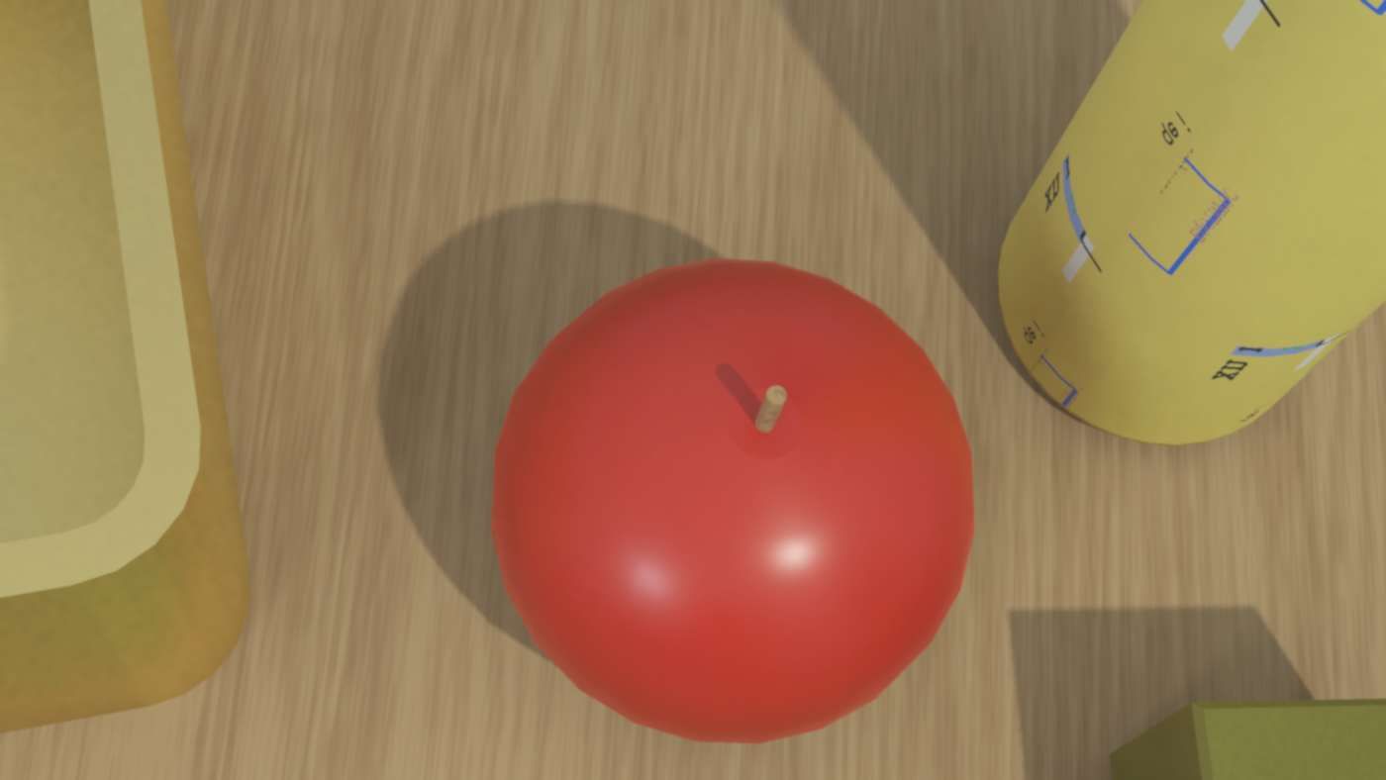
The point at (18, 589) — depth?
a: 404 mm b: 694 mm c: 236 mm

c

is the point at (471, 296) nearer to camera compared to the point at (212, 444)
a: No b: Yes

a

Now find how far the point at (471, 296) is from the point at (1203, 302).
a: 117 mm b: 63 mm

a

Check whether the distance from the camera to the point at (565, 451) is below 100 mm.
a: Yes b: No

b

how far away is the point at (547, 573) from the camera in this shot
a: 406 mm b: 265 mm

b

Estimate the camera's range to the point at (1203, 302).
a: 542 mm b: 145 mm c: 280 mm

c

